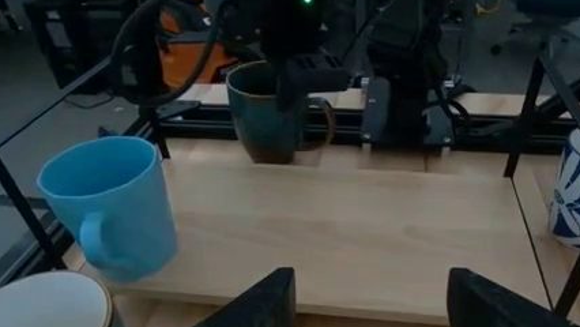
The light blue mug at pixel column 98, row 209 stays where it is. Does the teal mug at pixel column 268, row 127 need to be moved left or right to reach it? left
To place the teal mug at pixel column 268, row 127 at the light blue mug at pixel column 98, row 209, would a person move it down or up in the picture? down
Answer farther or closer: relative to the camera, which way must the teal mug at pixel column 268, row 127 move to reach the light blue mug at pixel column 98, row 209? closer
